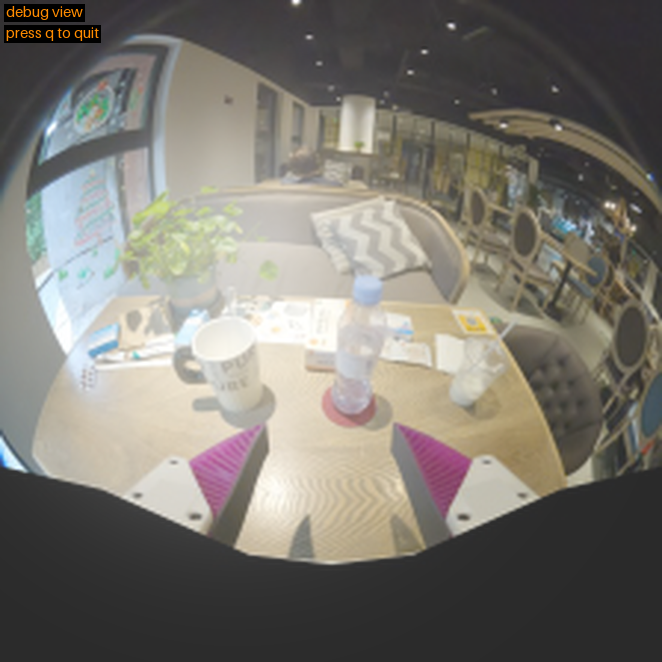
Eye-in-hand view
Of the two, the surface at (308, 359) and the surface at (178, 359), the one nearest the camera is the surface at (178, 359).
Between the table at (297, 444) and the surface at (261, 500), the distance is 10 centimetres.
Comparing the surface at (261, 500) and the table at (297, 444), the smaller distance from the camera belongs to the surface at (261, 500).
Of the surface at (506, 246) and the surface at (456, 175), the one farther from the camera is the surface at (456, 175).
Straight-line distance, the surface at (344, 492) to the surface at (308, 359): 23 centimetres.
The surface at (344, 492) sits 30 centimetres from the camera.
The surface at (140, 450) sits 29 centimetres from the camera.
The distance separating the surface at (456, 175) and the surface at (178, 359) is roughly 646 centimetres.
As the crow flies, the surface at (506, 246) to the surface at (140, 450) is 342 centimetres.
